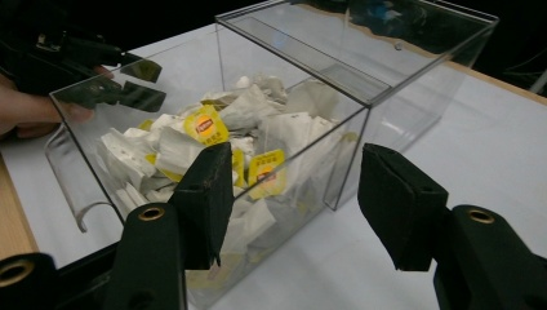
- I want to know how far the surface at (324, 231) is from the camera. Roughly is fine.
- roughly 0.22 m
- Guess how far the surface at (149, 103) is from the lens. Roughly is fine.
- roughly 0.23 m
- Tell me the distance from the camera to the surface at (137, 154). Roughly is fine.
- roughly 0.18 m
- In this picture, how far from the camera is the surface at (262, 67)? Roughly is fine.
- roughly 0.26 m
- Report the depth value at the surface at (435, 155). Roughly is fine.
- roughly 0.28 m
